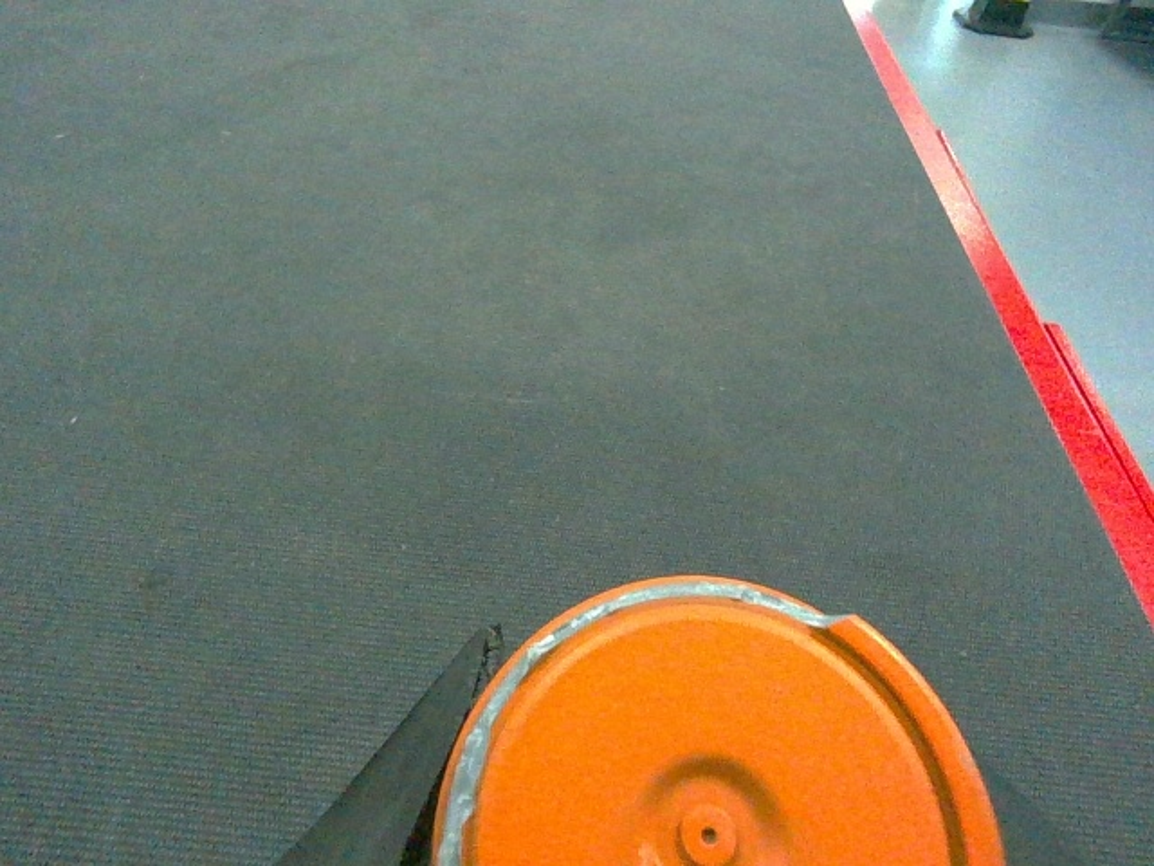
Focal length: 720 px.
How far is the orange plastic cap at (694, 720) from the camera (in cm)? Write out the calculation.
Physical size ≈ 4.5 cm
Endpoints: (466, 720), (952, 720)
Size in pixels = 952 − 466 = 486 px
Depth = focal length × physical size ÷ size in pixels = 720 × 4.5 ÷ 486 = 6.7 cm
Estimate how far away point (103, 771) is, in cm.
22.1
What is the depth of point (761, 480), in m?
0.319
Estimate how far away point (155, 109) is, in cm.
51.4
